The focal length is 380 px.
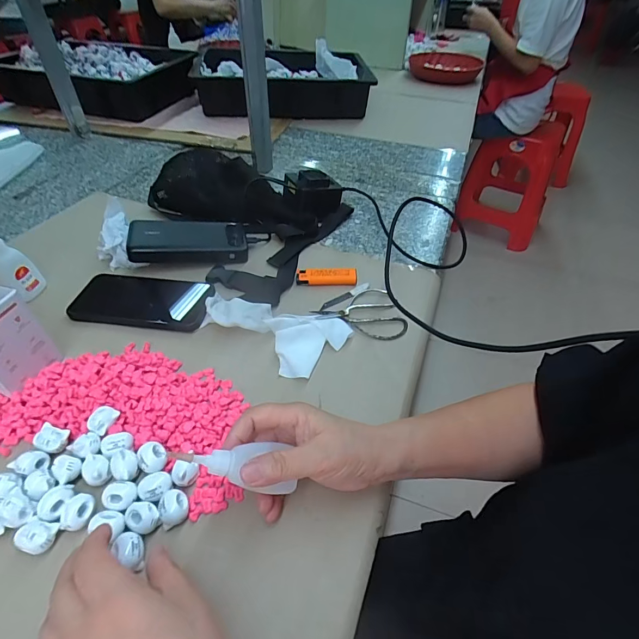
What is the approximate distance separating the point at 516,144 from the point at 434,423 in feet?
5.869

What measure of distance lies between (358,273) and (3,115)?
1.068 m

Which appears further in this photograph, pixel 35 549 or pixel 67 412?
pixel 67 412

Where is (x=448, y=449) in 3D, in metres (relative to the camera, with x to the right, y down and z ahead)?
(0.105, 0.105, 0.307)

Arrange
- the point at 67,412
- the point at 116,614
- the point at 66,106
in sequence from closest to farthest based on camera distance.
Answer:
the point at 116,614, the point at 67,412, the point at 66,106

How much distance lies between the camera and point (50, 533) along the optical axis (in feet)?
0.932

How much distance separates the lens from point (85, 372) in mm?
371

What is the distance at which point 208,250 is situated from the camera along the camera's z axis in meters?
0.517

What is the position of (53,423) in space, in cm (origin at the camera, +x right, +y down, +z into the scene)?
(-24.6, 9.7, 35.1)

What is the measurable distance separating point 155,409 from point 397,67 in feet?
5.004

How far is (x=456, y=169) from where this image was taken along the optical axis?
2.604 ft

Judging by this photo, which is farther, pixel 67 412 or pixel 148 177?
pixel 148 177

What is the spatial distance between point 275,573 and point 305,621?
3.6 cm

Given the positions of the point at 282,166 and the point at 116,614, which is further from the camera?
the point at 282,166

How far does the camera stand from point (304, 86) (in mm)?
928

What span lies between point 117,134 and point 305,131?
45.5 centimetres

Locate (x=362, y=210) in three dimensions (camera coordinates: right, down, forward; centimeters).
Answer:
(7.4, -18.8, 65.5)

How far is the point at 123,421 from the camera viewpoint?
0.351 m

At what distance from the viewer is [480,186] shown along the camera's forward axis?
2102mm

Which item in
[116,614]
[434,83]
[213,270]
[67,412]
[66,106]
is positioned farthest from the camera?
[434,83]

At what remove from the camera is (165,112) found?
38.49 inches

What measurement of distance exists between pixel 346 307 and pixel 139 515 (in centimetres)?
29.9

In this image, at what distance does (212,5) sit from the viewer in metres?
1.928
